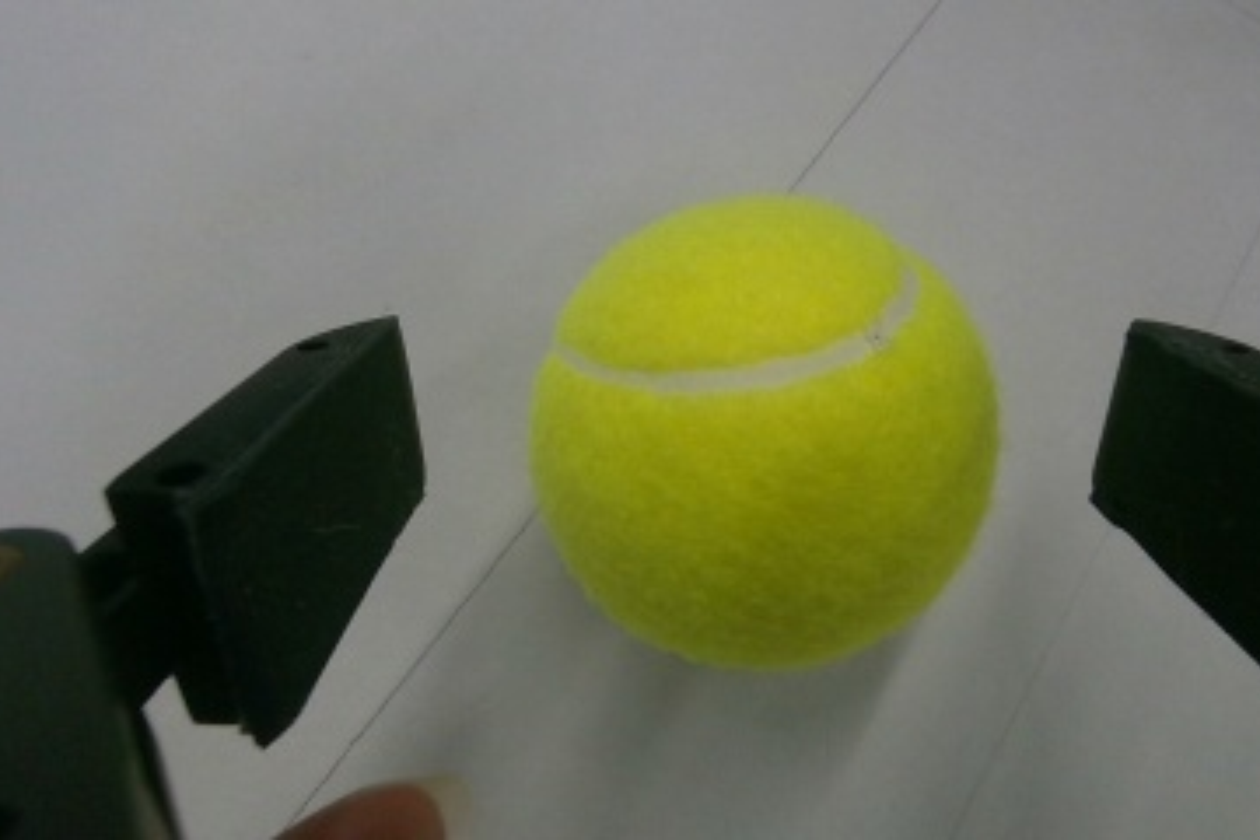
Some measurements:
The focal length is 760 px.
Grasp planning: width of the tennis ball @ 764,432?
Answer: 5.8 centimetres
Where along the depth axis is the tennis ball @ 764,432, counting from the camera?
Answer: 8.1 centimetres
